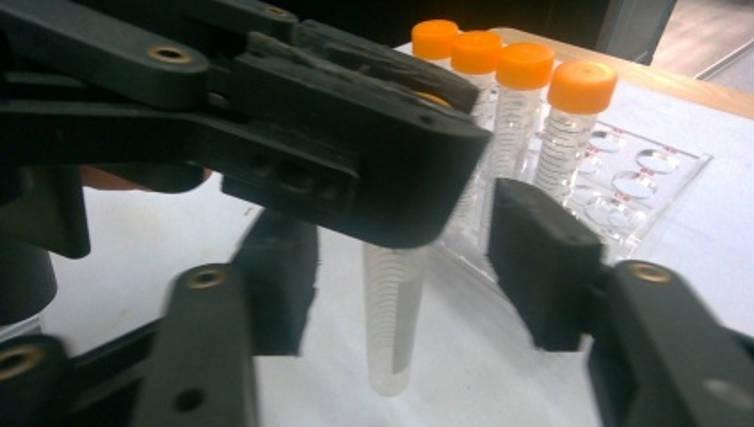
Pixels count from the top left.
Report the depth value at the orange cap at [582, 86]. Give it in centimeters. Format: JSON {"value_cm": 13}
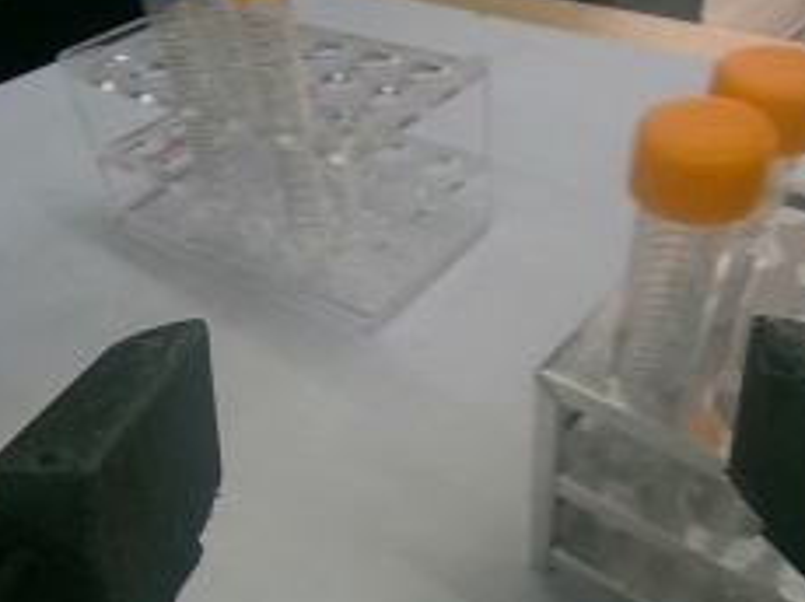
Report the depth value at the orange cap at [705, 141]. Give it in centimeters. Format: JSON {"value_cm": 11}
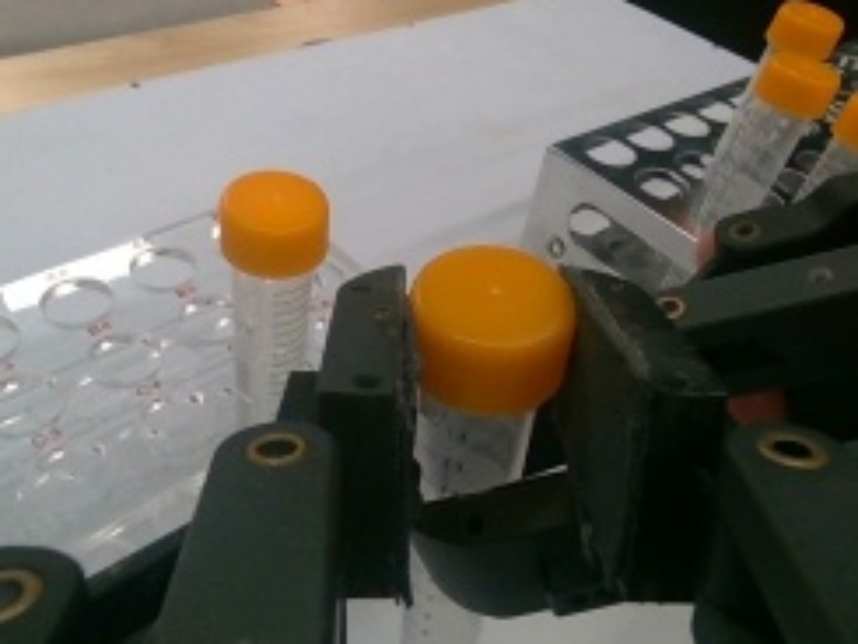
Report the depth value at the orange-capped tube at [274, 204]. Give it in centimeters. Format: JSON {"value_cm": 14}
